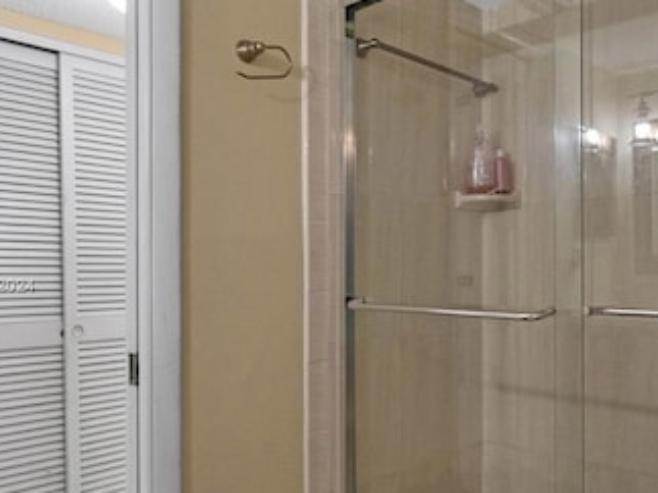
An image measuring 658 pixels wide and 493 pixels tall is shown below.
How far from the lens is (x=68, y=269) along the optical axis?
2.87 m

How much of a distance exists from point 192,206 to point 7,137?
55.3 inches

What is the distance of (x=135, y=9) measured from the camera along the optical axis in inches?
66.4

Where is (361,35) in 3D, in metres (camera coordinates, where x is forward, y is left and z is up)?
(2.05, -0.11, 0.64)

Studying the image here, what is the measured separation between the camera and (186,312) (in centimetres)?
171

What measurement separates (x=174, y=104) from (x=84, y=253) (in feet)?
4.71

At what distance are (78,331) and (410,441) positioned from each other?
1.56m

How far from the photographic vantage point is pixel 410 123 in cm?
203

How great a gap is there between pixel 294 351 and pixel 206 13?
0.92 m

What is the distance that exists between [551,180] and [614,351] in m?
0.56

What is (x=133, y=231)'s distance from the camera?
5.49 feet

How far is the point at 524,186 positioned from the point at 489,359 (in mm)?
534

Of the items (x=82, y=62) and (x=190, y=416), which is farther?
(x=82, y=62)

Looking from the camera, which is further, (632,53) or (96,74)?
(96,74)

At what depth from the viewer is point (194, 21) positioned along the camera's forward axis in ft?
5.76

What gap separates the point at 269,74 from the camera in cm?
189

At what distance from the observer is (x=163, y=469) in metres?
1.64

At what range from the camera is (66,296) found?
9.38 ft

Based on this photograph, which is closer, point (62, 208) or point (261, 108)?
point (261, 108)

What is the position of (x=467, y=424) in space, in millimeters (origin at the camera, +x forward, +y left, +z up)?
(1976, -430, -553)

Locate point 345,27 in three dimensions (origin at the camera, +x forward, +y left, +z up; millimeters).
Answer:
(2061, -60, 660)
